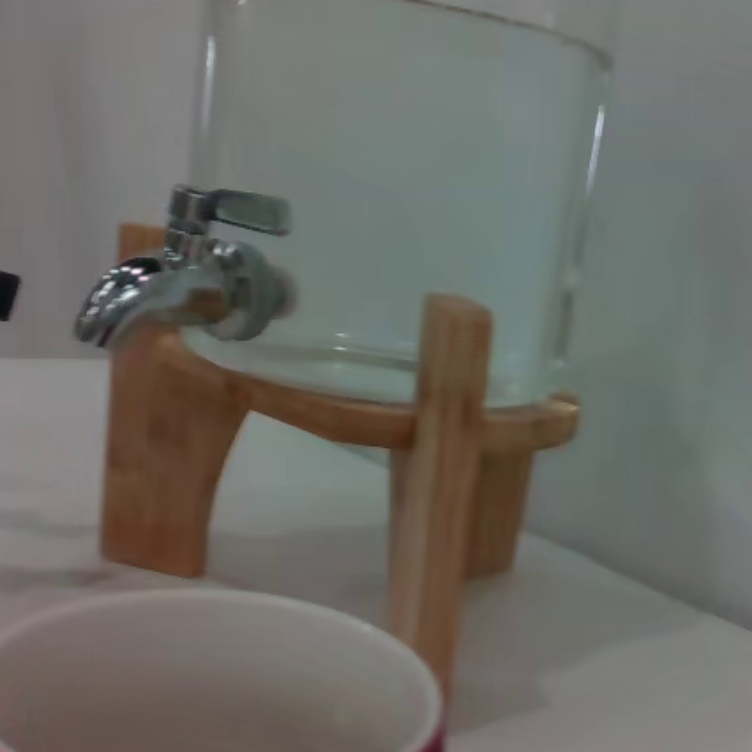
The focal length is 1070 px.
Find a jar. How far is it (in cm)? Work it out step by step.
Position in the image: (422, 110)
Edge pixels: (190, 172), (589, 191)
Size in the image = sqrt((589 - 190)**2 + (191 - 172)**2) = 399 px
True size ~ 14.6 cm
Depth = focal length * true size / size in the image = 1070 * 14.6 / 399 = 39.2 cm
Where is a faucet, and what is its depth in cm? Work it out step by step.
Position in the image: (210, 283)
Edge pixels: (180, 186), (182, 323)
Size in the image = sqrt((182 - 180)**2 + (323 - 186)**2) = 137 px
True size ~ 4.3 cm
Depth = focal length * true size / size in the image = 1070 * 4.3 / 137 = 33.6 cm
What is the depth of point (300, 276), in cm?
37.3
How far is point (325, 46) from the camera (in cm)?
35.7
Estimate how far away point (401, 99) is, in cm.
35.8
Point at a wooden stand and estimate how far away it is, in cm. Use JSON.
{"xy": [461, 458], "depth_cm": 33.5}
